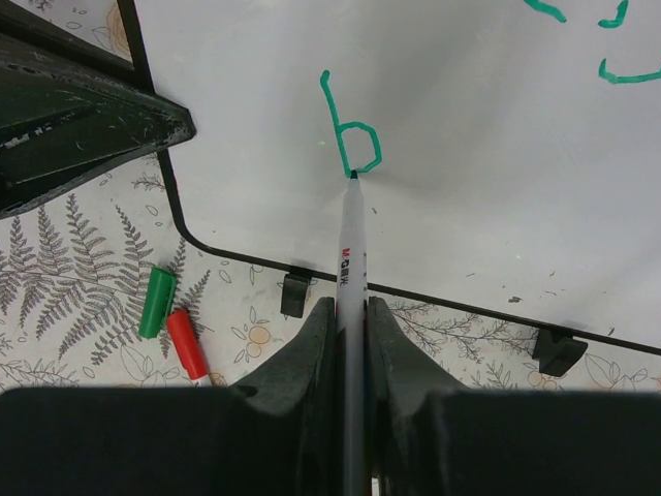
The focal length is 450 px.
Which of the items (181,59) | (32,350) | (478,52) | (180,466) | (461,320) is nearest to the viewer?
(180,466)

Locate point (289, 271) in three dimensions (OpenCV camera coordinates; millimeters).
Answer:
(-22, 13, 251)

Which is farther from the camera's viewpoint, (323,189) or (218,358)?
(218,358)

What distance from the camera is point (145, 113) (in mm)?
170

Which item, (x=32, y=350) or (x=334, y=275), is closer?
(x=334, y=275)

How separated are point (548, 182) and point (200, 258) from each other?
0.197 meters

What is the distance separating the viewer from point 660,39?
0.403 feet

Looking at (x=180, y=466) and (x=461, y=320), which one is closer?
(x=180, y=466)

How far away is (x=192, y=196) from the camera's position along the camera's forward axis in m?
0.217

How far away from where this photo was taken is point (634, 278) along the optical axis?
0.198m

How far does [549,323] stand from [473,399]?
0.228 m

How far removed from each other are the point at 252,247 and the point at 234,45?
0.110 m

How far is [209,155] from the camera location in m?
0.195

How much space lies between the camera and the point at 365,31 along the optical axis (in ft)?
0.460

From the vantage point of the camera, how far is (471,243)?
0.203 meters

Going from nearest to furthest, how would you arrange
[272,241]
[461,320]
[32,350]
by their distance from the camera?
[272,241], [461,320], [32,350]

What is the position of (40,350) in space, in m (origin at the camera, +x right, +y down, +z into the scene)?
(-0.180, 0.064, 0.284)

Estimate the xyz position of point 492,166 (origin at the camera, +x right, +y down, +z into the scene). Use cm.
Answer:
(6.2, -3.1, 16.9)

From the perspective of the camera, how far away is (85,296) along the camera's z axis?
0.923 feet

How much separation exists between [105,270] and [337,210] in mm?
162

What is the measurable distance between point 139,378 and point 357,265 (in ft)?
0.662

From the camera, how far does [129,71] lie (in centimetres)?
17.3

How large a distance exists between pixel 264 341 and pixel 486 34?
206 millimetres
